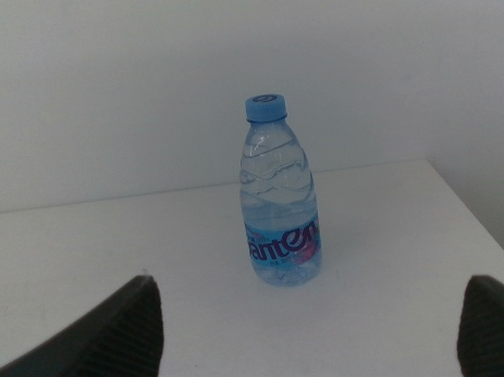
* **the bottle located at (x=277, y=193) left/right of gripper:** Left.
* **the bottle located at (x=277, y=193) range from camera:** 40 cm.
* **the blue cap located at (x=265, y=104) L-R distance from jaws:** 2 cm to the left.
